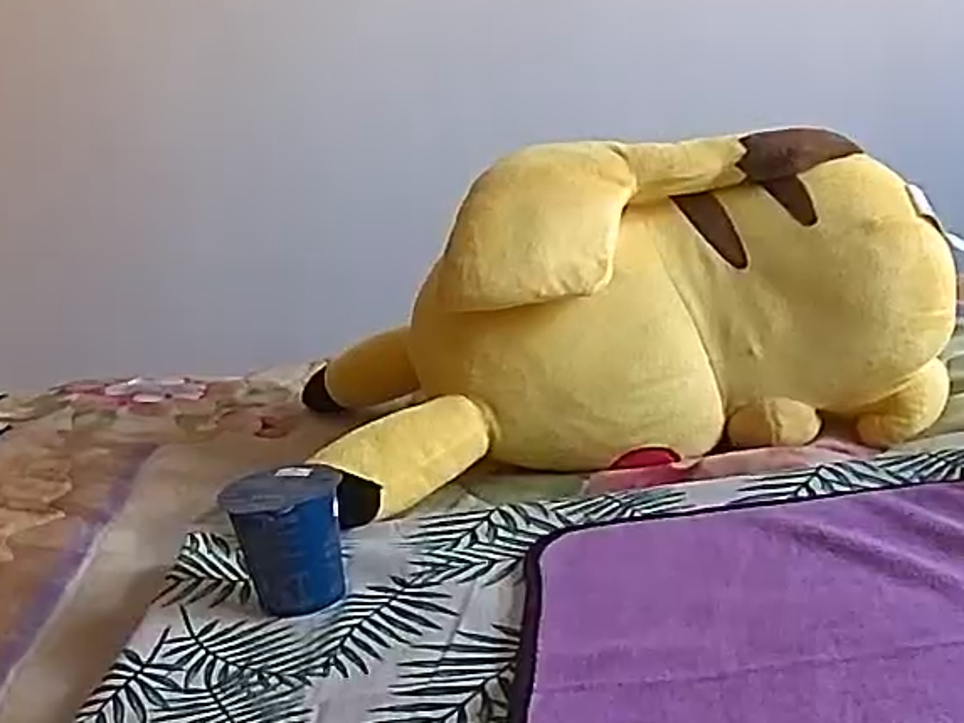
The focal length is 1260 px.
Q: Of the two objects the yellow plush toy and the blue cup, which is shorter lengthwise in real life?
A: the blue cup
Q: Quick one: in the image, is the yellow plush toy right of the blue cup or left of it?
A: right
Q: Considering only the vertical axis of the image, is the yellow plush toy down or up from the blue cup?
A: up
